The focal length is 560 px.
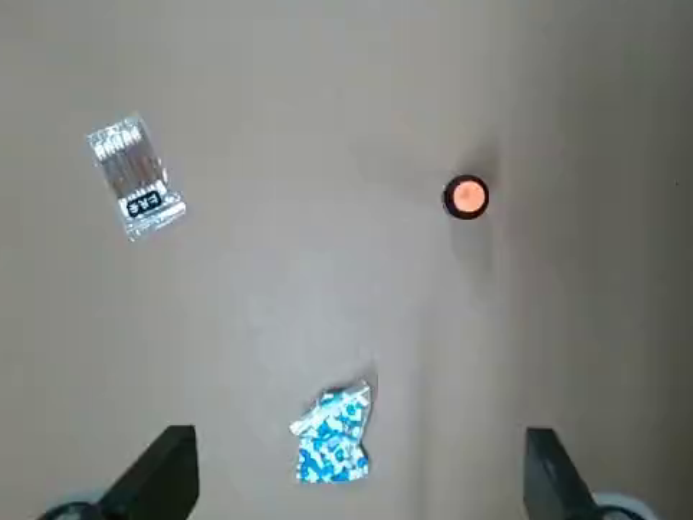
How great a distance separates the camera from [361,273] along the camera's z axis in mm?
633

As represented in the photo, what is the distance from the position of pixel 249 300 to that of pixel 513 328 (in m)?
0.303

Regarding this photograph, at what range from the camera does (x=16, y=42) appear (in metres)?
0.660

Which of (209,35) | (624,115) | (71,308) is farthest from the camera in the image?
(71,308)

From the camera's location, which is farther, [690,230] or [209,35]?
[209,35]

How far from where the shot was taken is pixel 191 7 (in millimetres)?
631

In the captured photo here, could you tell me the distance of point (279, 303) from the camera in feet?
2.125

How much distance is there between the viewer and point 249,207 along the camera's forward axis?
2.107ft

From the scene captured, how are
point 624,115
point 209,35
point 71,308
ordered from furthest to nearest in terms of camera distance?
point 71,308 > point 209,35 > point 624,115

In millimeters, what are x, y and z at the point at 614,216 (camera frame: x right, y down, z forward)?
(295, -48, 590)

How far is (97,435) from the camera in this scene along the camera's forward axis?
0.690 metres

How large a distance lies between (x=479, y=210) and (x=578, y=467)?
33.0cm

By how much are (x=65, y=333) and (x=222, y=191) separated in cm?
25.4

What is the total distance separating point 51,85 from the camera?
65.9cm

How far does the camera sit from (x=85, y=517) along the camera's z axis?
0.102 meters

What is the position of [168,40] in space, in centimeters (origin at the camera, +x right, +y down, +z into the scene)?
(-19.7, -24.5, 63.7)

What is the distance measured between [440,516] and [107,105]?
0.610m

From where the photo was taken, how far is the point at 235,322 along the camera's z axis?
0.656 metres

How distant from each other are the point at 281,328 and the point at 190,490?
0.508 metres

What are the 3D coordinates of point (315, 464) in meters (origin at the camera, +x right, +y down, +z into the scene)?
(-0.034, 0.233, 0.639)

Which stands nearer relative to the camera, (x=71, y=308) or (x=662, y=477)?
(x=662, y=477)

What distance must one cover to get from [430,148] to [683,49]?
0.957 ft

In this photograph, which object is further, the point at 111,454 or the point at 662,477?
the point at 111,454
